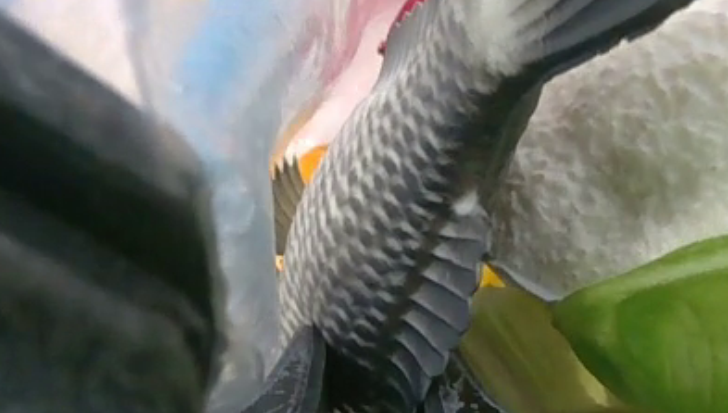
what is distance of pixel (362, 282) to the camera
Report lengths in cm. 12.6 cm.
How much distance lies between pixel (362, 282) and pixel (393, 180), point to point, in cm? The distance is about 1.8 cm.
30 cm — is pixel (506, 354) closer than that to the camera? yes
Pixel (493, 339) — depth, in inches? 5.2 in from the camera.
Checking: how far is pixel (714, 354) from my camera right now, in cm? That's 10.0 cm.
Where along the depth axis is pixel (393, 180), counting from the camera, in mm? About 118 mm from the camera.
